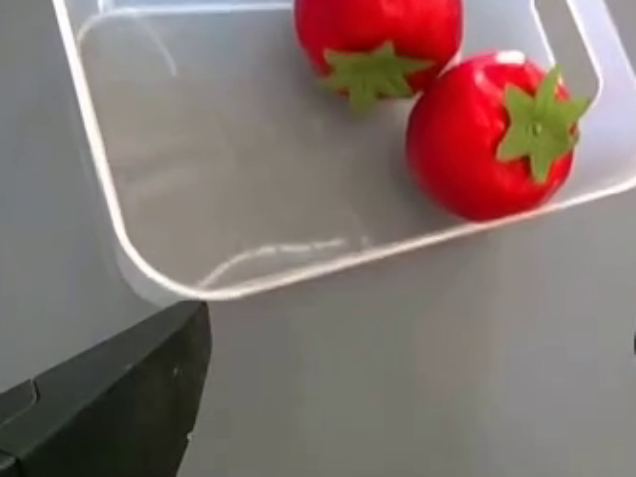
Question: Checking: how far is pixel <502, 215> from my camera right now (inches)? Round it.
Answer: Somewhere near 9 in.

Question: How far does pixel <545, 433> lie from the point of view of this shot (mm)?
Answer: 268 mm.

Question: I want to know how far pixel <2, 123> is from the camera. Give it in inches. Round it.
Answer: I'd estimate 9 in.

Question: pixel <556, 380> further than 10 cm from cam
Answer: yes

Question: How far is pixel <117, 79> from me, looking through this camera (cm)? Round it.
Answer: It's about 24 cm away.

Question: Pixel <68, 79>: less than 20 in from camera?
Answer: yes

